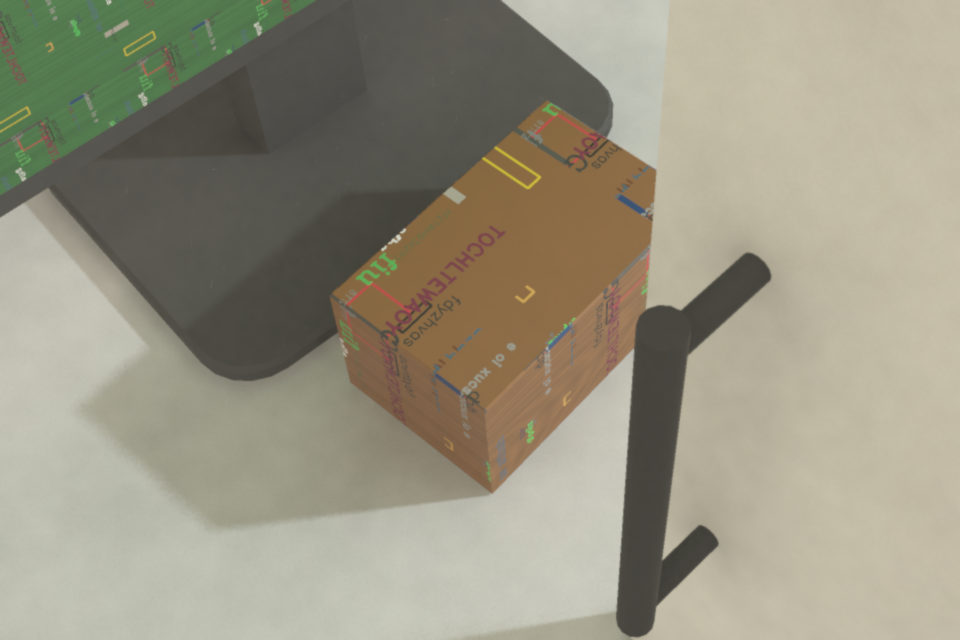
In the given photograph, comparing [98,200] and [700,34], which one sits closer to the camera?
[700,34]

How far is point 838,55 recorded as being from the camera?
256 millimetres

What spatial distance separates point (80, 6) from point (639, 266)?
0.727ft

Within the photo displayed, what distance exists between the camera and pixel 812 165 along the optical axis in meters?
0.282

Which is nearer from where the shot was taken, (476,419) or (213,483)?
(476,419)

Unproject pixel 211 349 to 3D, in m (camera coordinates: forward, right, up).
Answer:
(0.613, -0.109, -0.012)

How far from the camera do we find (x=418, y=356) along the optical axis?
54.1 cm

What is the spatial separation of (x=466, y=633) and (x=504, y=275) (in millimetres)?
132

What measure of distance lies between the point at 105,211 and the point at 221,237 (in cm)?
5.5

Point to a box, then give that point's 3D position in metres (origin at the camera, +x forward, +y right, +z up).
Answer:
[505, 295], at (0.554, 0.009, 0.009)

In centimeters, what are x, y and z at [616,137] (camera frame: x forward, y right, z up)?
(67.5, 6.1, 8.2)

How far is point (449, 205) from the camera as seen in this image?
1.895 ft

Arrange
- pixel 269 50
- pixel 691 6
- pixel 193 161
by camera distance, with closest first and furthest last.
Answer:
pixel 691 6 → pixel 269 50 → pixel 193 161

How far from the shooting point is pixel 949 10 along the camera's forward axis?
230mm

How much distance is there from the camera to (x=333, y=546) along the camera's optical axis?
57.3 cm

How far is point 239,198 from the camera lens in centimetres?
65.5

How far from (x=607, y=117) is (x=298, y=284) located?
157mm

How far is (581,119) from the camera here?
2.195ft
